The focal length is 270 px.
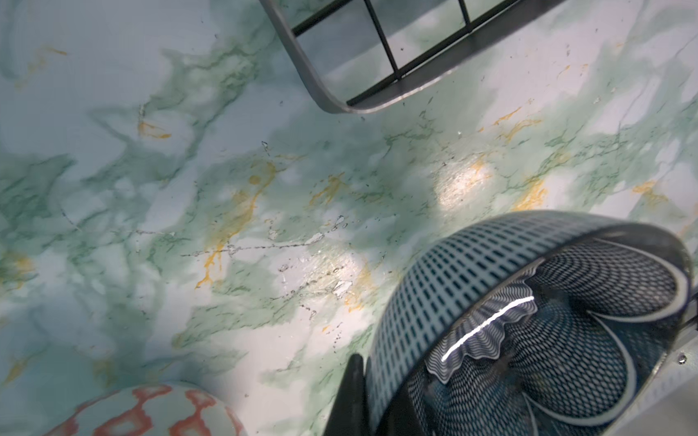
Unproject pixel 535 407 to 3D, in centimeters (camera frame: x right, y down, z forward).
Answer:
(8.2, 7.8, 11.6)

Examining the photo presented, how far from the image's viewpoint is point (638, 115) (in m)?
0.17

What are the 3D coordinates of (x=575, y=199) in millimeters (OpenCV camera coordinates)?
(160, -12, 182)

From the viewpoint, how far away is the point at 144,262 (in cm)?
14.6

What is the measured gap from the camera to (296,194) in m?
0.15

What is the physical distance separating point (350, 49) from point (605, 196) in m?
0.20

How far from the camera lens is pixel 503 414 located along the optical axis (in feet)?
0.39

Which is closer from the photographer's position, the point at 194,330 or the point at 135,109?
the point at 135,109

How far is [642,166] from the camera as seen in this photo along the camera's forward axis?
18.4 cm

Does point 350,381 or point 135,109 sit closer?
point 350,381

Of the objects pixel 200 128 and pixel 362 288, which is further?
pixel 362 288

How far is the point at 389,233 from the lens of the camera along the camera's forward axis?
16.5 centimetres

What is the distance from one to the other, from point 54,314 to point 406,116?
20.0 cm

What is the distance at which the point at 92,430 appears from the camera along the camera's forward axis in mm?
112

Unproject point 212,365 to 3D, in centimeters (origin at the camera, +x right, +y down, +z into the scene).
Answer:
(-8.1, 8.3, 17.2)

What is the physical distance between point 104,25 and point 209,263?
0.340ft

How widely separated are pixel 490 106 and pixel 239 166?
0.456ft

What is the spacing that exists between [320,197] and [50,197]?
0.12 meters

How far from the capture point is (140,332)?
0.16m

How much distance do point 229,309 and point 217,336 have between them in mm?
18

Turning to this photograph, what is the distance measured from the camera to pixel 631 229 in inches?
2.61

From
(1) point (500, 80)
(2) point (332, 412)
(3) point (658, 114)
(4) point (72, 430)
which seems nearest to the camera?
(2) point (332, 412)

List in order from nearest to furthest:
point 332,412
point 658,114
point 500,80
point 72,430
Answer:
point 332,412
point 72,430
point 500,80
point 658,114
